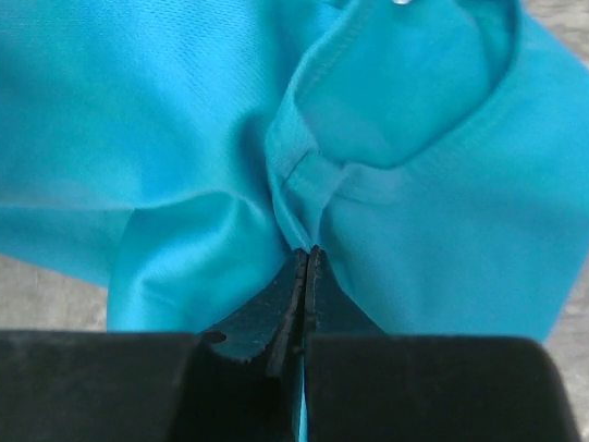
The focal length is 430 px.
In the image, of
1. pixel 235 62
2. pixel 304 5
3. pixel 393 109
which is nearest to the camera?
pixel 235 62

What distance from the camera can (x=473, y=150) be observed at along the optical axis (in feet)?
0.65

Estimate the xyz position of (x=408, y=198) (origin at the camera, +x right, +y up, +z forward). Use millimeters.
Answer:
(55, 11, 202)

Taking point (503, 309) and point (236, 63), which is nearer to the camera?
point (236, 63)

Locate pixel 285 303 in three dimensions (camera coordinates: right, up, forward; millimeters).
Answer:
(-2, -18, 97)

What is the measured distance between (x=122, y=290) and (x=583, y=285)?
0.25 m

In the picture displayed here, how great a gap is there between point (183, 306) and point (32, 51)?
0.11 meters

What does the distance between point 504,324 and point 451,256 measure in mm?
50

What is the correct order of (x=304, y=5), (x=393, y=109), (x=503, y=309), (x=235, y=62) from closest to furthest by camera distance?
(x=235, y=62)
(x=304, y=5)
(x=393, y=109)
(x=503, y=309)

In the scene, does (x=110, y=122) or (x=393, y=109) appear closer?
(x=110, y=122)

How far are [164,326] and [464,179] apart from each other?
0.15 meters

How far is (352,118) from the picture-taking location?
0.618 feet

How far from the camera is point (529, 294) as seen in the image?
0.713 feet

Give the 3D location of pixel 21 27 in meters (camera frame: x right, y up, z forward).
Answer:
(-0.095, 0.067, 0.152)

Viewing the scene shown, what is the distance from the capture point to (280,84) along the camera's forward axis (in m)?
0.15

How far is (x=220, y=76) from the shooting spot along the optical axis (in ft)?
0.47

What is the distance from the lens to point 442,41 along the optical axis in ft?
0.61

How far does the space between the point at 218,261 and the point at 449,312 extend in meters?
0.12

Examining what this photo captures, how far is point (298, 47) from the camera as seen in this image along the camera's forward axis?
0.545 feet

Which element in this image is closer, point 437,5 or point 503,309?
point 437,5

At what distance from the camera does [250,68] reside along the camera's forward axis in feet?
0.48

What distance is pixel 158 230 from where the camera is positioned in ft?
0.59

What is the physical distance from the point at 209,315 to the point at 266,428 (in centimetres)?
12.5
